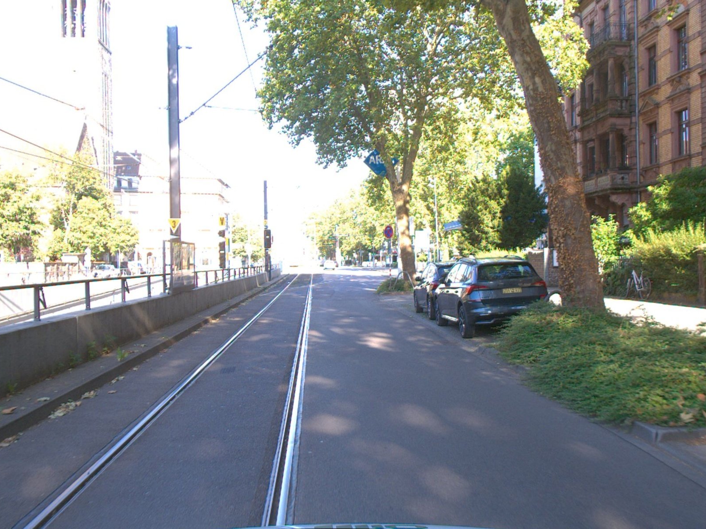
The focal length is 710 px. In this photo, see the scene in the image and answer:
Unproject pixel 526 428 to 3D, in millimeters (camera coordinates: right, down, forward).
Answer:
(1590, 1433, 6591)

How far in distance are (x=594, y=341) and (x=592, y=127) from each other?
32.6 m

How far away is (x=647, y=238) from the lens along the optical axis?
21.8 m

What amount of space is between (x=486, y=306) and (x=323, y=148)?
22805 millimetres

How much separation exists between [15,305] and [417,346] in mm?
19437

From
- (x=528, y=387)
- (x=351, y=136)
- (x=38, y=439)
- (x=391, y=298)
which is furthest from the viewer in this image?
(x=351, y=136)

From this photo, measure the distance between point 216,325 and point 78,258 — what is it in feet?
201

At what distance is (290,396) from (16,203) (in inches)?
1719

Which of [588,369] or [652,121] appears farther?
[652,121]

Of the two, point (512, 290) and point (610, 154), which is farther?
point (610, 154)

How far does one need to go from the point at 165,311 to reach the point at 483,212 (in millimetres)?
31037

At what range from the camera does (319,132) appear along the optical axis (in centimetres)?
3550

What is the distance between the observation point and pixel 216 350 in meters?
12.1

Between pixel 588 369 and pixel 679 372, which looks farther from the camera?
pixel 588 369

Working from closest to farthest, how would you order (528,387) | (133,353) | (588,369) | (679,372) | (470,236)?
(679,372), (588,369), (528,387), (133,353), (470,236)

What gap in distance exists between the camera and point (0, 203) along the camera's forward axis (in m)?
46.6

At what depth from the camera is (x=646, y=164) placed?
1378 inches

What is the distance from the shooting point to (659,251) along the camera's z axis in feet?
69.7

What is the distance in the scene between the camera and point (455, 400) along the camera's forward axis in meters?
7.65

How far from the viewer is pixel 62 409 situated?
7156 millimetres

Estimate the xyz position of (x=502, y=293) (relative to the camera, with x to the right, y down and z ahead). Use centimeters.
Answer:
(291, 54, 1395)

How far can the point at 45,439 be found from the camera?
6071 mm

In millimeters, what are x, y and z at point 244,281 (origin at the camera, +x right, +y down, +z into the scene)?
(-5025, 731, 32735)
